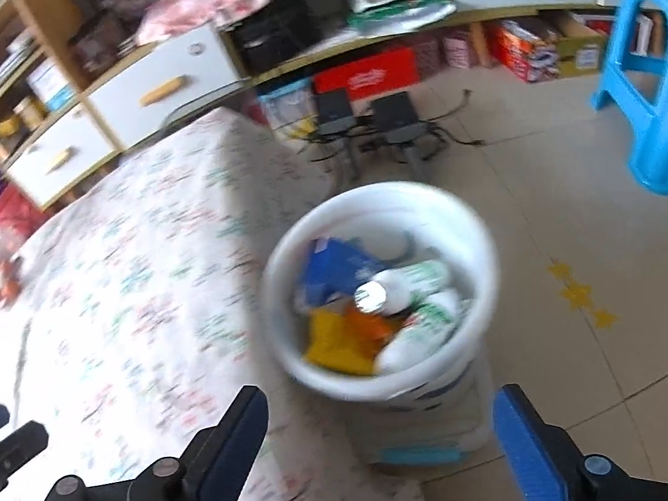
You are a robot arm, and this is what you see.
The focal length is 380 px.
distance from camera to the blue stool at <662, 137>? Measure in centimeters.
54.5 centimeters.

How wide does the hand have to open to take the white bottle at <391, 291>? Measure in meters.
0.036 meters.

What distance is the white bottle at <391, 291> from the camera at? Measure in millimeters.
313 millimeters.

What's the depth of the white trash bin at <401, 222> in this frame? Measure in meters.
0.363 meters.

